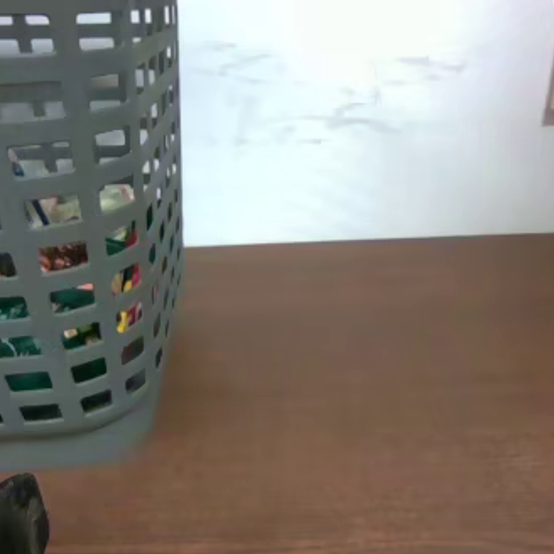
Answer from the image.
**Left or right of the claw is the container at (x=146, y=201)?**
left

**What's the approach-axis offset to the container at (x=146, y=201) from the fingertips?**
about 203 mm

